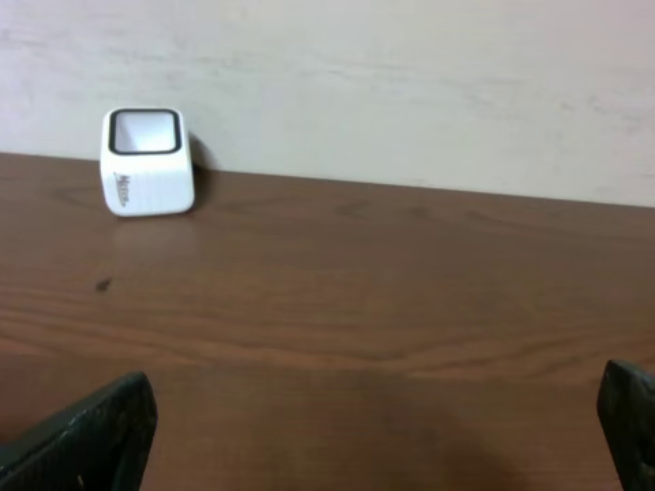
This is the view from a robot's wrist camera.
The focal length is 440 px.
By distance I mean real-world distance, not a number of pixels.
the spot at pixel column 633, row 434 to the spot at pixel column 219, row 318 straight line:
31.5 cm
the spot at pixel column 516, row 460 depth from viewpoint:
25.7 cm
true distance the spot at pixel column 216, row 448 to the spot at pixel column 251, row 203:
32.0 cm
